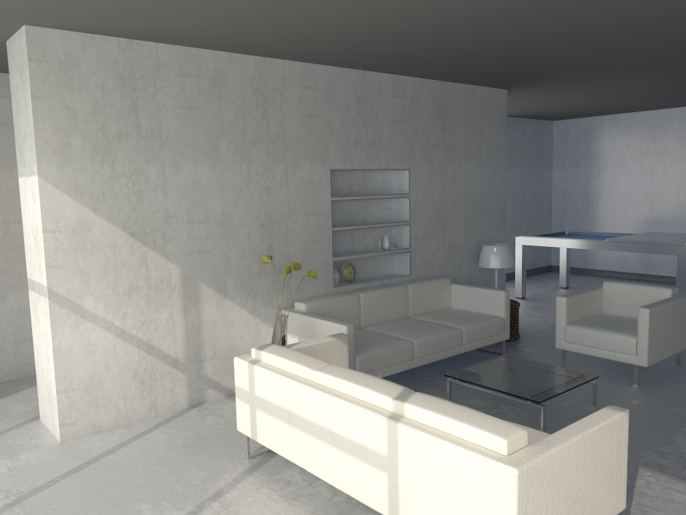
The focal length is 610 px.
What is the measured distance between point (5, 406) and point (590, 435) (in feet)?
13.3

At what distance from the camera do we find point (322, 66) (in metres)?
4.85

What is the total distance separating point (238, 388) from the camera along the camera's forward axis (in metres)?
3.43

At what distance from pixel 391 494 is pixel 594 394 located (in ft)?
7.36

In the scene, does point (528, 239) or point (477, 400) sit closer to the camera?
point (477, 400)

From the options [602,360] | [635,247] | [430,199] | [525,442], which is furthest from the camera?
[635,247]

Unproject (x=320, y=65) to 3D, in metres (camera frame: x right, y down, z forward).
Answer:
(-0.18, -1.53, 4.83)

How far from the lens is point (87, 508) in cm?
297

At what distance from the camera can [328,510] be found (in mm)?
2896

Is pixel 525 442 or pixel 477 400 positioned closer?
pixel 525 442

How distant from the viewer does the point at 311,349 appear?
369cm

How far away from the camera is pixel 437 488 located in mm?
2293

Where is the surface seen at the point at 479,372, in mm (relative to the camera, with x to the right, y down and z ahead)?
(975, 821, 4328)

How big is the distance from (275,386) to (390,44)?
8.15 ft

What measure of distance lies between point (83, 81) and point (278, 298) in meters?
2.05

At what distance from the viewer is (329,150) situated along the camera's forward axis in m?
4.96

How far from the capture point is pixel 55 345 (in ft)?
12.2

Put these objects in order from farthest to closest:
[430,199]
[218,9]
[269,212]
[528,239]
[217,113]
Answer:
[528,239] → [430,199] → [269,212] → [217,113] → [218,9]

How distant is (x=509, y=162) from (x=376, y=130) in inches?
180

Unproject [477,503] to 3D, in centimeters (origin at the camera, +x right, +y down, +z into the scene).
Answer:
(48, 87, 215)

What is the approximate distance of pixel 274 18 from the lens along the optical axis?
11.4 feet

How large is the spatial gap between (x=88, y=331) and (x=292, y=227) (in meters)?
1.69

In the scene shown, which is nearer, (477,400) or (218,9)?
(218,9)
